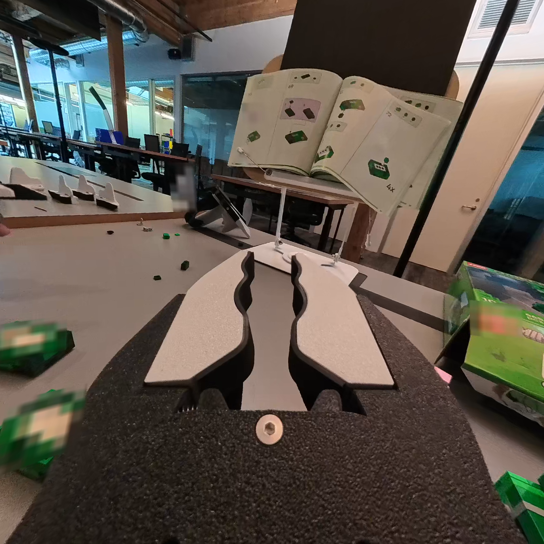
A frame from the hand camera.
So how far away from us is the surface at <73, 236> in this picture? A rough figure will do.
about 41 centimetres
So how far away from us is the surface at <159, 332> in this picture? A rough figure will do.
about 8 centimetres
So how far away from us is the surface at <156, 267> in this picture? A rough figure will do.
about 36 centimetres
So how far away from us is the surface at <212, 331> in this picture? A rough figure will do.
about 8 centimetres
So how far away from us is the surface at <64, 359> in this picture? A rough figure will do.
about 18 centimetres
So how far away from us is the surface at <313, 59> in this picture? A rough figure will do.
about 41 centimetres
